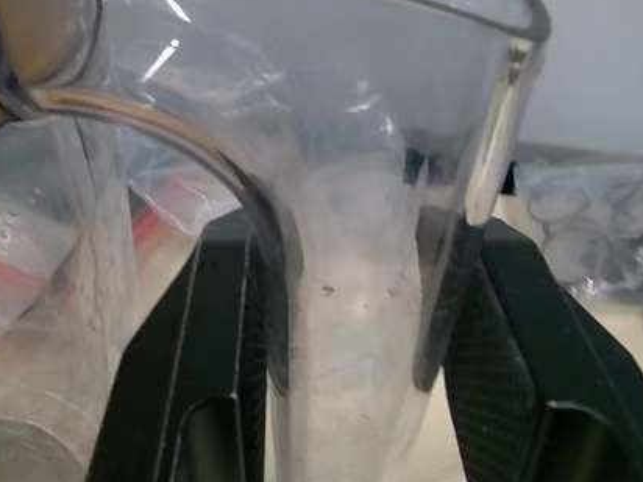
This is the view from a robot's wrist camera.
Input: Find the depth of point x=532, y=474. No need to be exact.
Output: approximately 7 cm
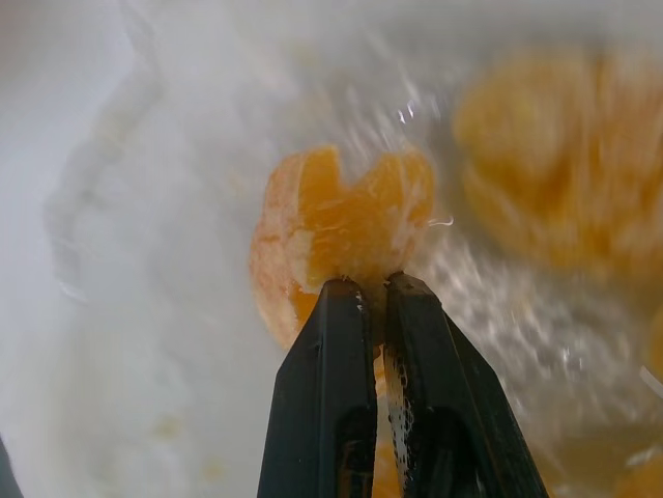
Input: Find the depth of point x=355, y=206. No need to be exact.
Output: approximately 9 cm
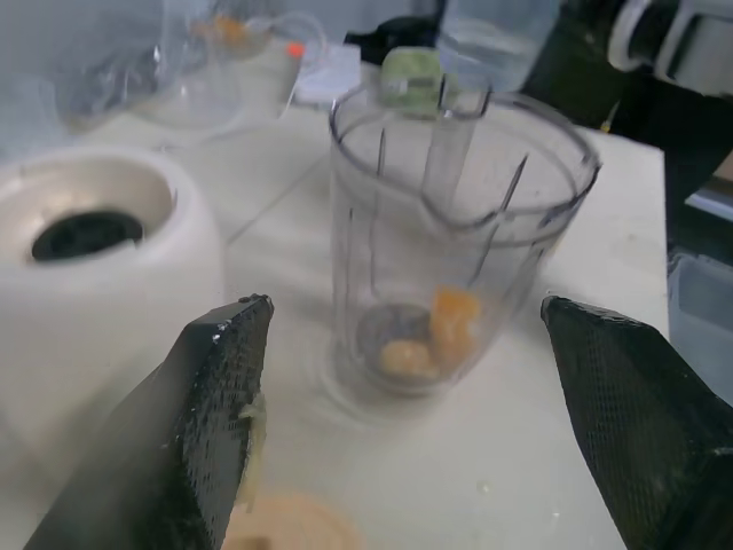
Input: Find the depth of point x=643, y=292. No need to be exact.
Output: approximately 42 cm
